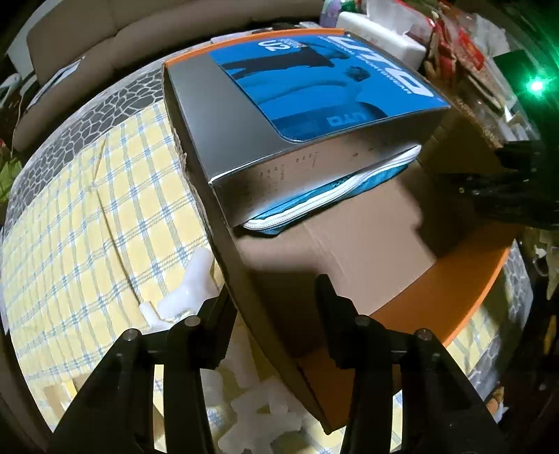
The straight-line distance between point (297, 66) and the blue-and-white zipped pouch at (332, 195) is 108 mm.
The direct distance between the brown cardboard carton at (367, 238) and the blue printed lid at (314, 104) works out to 124 mm.
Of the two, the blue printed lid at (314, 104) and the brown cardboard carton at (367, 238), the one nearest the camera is the blue printed lid.
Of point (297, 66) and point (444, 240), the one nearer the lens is point (297, 66).
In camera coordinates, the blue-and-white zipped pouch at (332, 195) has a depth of 164 mm.
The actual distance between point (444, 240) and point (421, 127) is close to 125 mm.
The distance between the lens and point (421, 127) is 141 mm.
